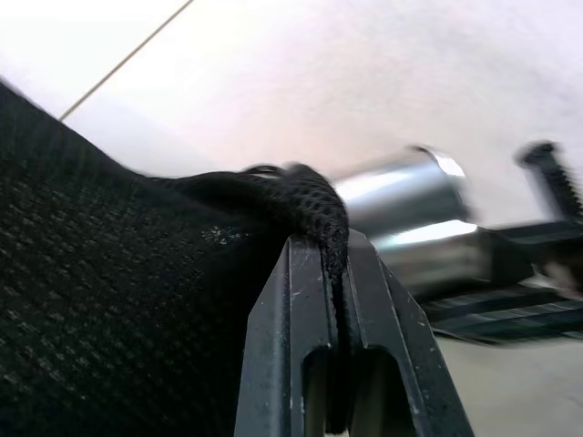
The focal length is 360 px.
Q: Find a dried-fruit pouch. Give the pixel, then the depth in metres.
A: no dried-fruit pouch in view
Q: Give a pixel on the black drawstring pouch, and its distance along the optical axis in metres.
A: 137,272, 0.082m
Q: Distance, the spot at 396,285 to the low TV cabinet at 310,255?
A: not in view
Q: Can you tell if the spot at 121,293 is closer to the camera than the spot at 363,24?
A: yes
